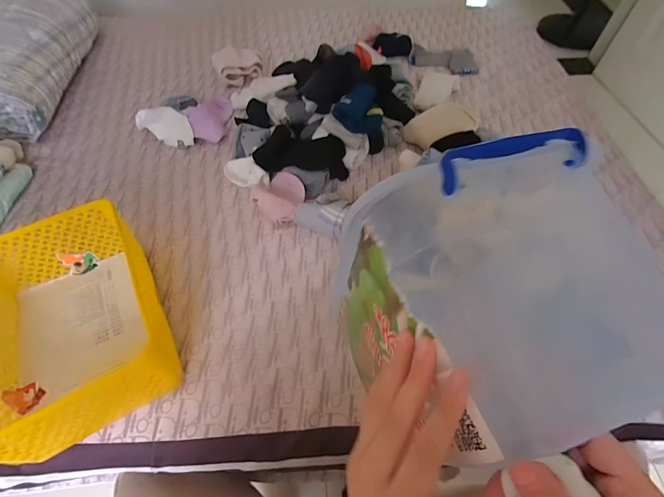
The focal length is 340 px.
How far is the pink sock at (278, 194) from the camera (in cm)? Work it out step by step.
Edge pixels: (260, 211), (303, 185)
Real span ≈ 9.1 cm
Span in pixels = √((303 - 260)² + (211 - 185)²) = 50 px
Depth = focal length × real span / span in pixels = 340 × 9.1 / 50 = 61.9 cm
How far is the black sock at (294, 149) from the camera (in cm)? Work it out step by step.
Edge pixels: (251, 157), (345, 165)
Real span ≈ 17.7 cm
Span in pixels = √((345 - 251)² + (165 - 157)²) = 94 px
Depth = focal length × real span / span in pixels = 340 × 17.7 / 94 = 64.0 cm
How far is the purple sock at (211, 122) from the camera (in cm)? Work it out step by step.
Edge pixels: (191, 128), (233, 111)
Real span ≈ 9.5 cm
Span in pixels = √((233 - 191)² + (128 - 111)²) = 45 px
Depth = focal length × real span / span in pixels = 340 × 9.5 / 45 = 71.8 cm
